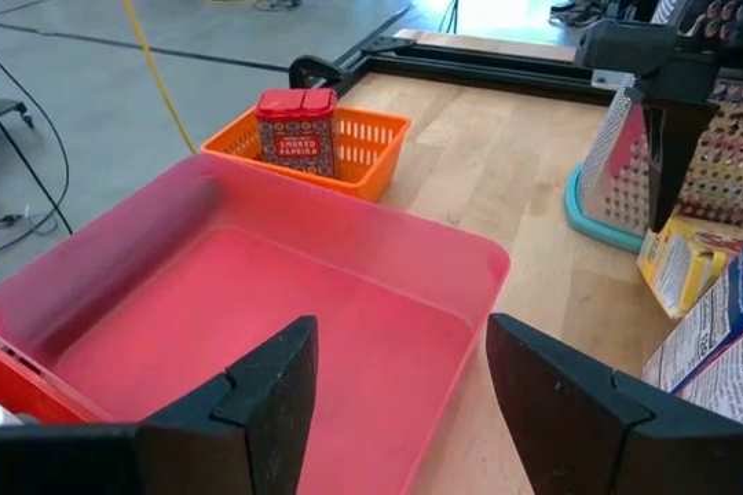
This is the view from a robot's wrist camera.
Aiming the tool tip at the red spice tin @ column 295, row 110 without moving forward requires 63 mm to the left and 40 mm up.
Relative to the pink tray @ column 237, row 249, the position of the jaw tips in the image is lower.
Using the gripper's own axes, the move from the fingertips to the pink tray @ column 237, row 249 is 110 mm to the left, 66 mm down and 244 mm forward.
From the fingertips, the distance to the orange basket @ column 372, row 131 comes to 325 mm.
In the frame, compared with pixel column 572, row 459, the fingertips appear higher.
